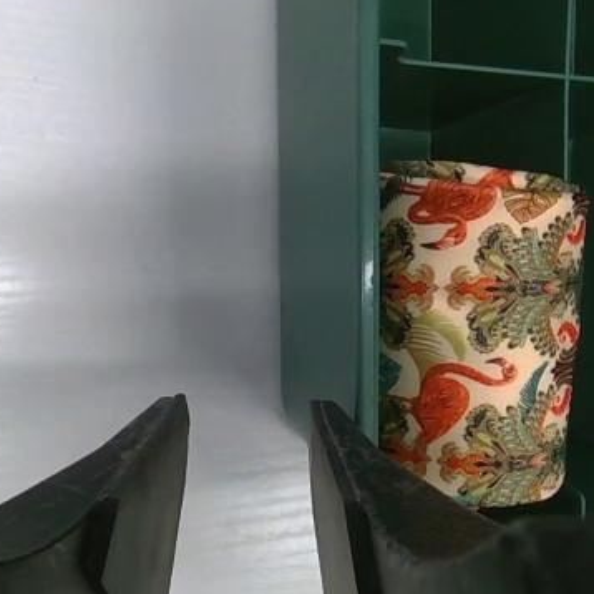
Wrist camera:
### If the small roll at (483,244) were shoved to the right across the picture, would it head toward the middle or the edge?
the edge

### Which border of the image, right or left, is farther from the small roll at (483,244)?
left

